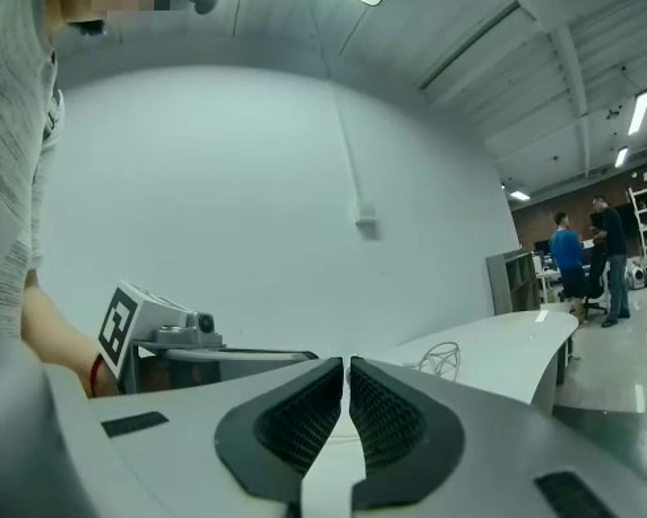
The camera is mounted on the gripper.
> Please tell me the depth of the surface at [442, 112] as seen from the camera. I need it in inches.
51.8 inches
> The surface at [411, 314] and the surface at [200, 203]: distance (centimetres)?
91.3 centimetres
